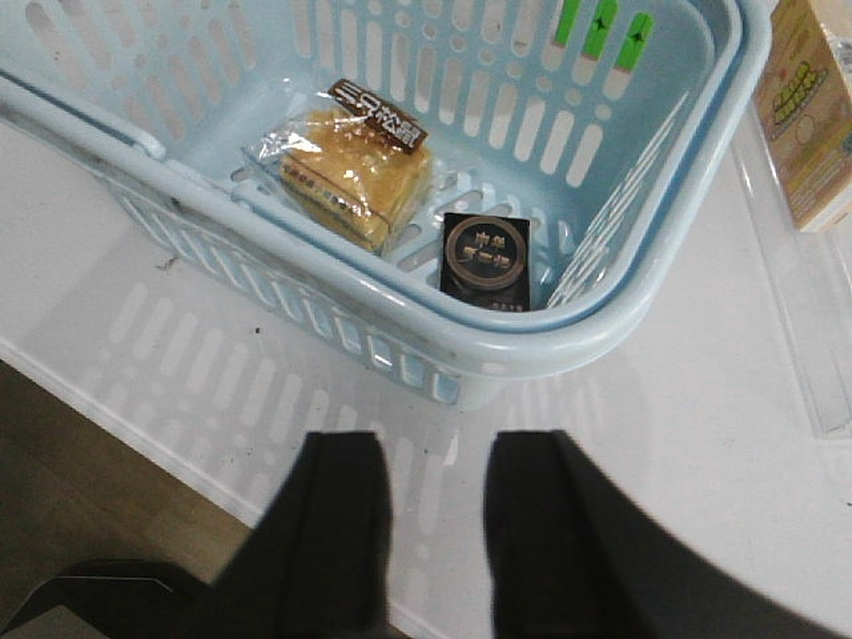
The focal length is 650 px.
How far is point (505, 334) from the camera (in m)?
0.208
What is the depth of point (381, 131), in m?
0.402
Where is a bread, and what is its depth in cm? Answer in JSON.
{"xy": [350, 167], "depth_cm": 39.9}
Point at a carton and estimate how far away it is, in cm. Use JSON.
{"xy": [810, 113], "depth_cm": 43.1}
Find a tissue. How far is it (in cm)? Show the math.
Position in the image: (487, 258)
Edges: (439, 262), (529, 262)
Size in the image = 529 − 439 = 90 px
True size ≈ 5.4 cm
Distance from the camera = focal length × true size / size in the image = 650 × 5.4 / 90 = 39.0 cm
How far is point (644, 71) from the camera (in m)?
0.336
